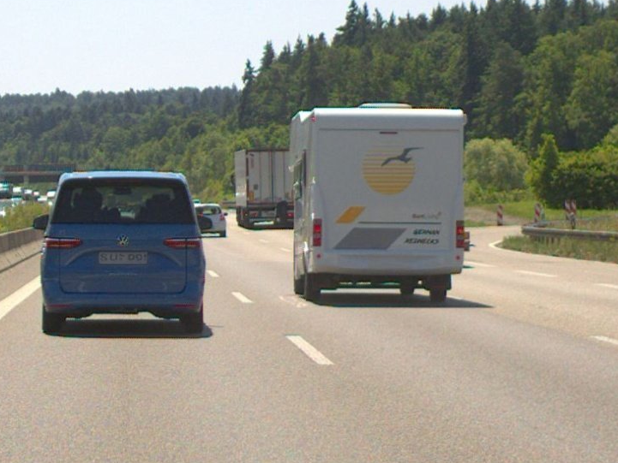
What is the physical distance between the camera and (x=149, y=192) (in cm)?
3191

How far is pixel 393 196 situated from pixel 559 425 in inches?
938

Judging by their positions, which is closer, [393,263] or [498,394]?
[498,394]

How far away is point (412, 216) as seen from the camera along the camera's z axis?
142 feet

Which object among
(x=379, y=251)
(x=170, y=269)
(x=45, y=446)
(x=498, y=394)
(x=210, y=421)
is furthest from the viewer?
(x=379, y=251)

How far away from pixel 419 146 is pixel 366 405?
22.5m

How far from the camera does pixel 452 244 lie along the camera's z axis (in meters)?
43.1

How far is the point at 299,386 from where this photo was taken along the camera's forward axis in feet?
75.3

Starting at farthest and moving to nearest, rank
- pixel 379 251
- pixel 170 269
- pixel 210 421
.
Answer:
pixel 379 251
pixel 170 269
pixel 210 421

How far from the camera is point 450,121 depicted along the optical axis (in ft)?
142

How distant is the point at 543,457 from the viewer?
55.8 ft

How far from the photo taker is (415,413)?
20303 millimetres

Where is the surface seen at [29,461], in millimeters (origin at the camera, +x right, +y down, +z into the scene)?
(-1553, 1275, 16286)

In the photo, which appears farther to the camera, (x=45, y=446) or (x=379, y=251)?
(x=379, y=251)

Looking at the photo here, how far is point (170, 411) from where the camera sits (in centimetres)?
2021

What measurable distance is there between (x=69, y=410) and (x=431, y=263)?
76.4 feet

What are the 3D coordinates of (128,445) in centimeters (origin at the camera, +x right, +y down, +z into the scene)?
(-107, 126, 1734)

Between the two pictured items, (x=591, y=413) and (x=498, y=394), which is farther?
(x=498, y=394)

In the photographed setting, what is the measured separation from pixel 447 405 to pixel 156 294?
36.8 ft

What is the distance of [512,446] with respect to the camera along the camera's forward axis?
17777 millimetres

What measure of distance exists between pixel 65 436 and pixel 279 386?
199 inches

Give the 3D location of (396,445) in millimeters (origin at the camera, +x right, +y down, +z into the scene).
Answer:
(523, 1272, 17596)

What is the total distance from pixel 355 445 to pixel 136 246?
14.4 meters
